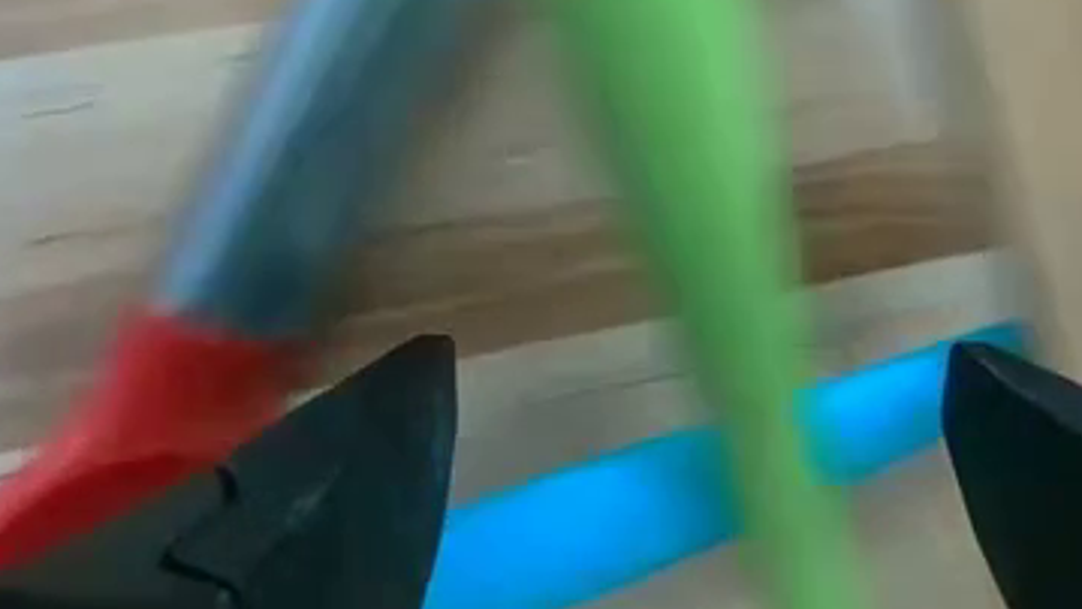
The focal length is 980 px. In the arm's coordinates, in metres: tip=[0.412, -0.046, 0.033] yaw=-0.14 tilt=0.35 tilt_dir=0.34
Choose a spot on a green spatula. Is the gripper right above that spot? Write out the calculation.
Green spatula: pixel (649, 119)
Where the gripper would land: (696, 388)
Offset right in the picture ≈ -0.014 m
Offset up in the picture ≈ 0.032 m
Picture right, in the arm's axes = (cos(yaw), sin(yaw)) = (cos(-0.14), sin(-0.14)) = (0.990, -0.140)
Picture up, in the arm's axes = (-sin(yaw), cos(yaw)) = (0.140, 0.990)
Move = offset right · picture right + offset up · picture up = -0.014 · (0.990, -0.140) + 0.032 · (0.140, 0.990) = (-0.009, 0.034) m
New position = tip + move = (0.412, -0.046) + (-0.009, 0.034) = (0.403, -0.012) m
Distance to move = √((-0.009)² + 0.034²) = 0.035 m
Lined up (within 0.02 m)? 0.035 ≥ 0.02, so no
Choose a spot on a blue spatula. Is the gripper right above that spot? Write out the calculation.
Blue spatula: pixel (634, 511)
Where the gripper would land: (696, 388)
Offset right in the picture ≈ -0.006 m
Offset up in the picture ≈ -0.016 m
Picture right, in the arm's axes = (cos(yaw), sin(yaw)) = (cos(-0.14), sin(-0.14)) = (0.990, -0.140)
Picture up, in the arm's axes = (-sin(yaw), cos(yaw)) = (0.140, 0.990)
Move = offset right · picture right + offset up · picture up = -0.006 · (0.990, -0.140) + (-0.016) · (0.140, 0.990) = (-0.008, -0.015) m
New position = tip + move = (0.412, -0.046) + (-0.008, -0.015) = (0.404, -0.061) m
Distance to move = √((-0.008)² + (-0.015)²) = 0.017 m
Lined up (within 0.02 m)? 0.017 < 0.02, so yes
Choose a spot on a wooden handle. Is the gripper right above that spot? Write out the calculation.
Wooden handle: pixel (993, 58)
Where the gripper would land: (696, 388)
Offset right in the picture ≈ 0.045 m
Offset up in the picture ≈ 0.036 m
Picture right, in the arm's axes = (cos(yaw), sin(yaw)) = (cos(-0.14), sin(-0.14)) = (0.990, -0.140)
Picture up, in the arm's axes = (-sin(yaw), cos(yaw)) = (0.140, 0.990)
Move = offset right · picture right + offset up · picture up = 0.045 · (0.990, -0.140) + 0.036 · (0.140, 0.990) = (0.050, 0.029) m
New position = tip + move = (0.412, -0.046) + (0.050, 0.029) = (0.462, -0.017) m
Distance to move = √(0.050² + 0.029²) = 0.058 m
Lined up (within 0.02 m)? 0.058 ≥ 0.02, so no
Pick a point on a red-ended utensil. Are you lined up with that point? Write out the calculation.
Red-ended utensil: pixel (119, 432)
Where the gripper would land: (696, 388)
Offset right in the picture ≈ -0.061 m
Offset up in the picture ≈ -0.002 m
Picture right, in the arm's axes = (cos(yaw), sin(yaw)) = (cos(-0.14), sin(-0.14)) = (0.990, -0.140)
Picture up, in the arm's axes = (-sin(yaw), cos(yaw)) = (0.140, 0.990)
Move = offset right · picture right + offset up · picture up = -0.061 · (0.990, -0.140) + (-0.002) · (0.140, 0.990) = (-0.061, 0.007) m
New position = tip + move = (0.412, -0.046) + (-0.061, 0.007) = (0.351, -0.039) m
Distance to move = √((-0.061)² + 0.007²) = 0.061 m
Lined up (within 0.02 m)? 0.061 ≥ 0.02, so no
